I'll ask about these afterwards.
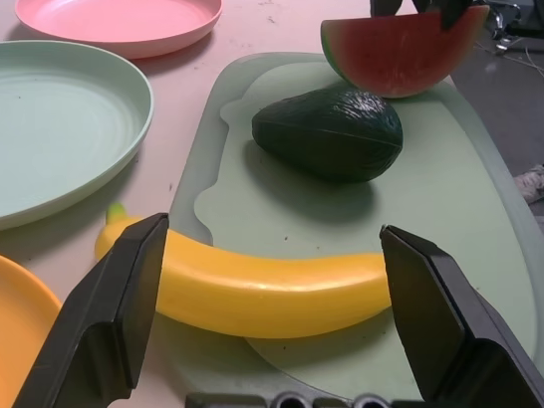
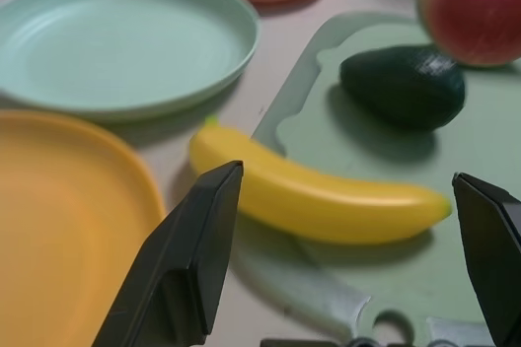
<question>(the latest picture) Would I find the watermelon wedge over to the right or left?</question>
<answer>Right.</answer>
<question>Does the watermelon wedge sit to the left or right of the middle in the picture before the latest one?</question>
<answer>Right.</answer>
